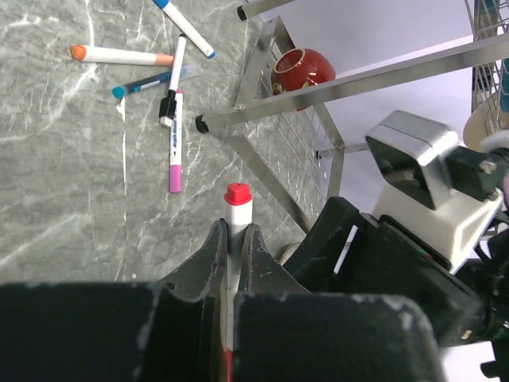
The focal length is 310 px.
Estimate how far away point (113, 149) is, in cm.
28.8
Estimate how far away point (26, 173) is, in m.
0.223
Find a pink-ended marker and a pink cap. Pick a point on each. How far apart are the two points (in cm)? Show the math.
Pink-ended marker: pixel (176, 133), depth ~ 35.2 cm
Pink cap: pixel (237, 195), depth ~ 12.8 cm
Gap across the image ~ 10.6 cm
Depth gap = 35.2 - 12.8 = 22.4 cm
Total distance = sqrt(gap across the image**2 + depth gap**2) = sqrt(10.6**2 + 22.4**2) = 24.8 cm
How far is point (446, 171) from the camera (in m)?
0.147
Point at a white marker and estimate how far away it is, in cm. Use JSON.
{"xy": [85, 53], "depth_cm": 26.3}
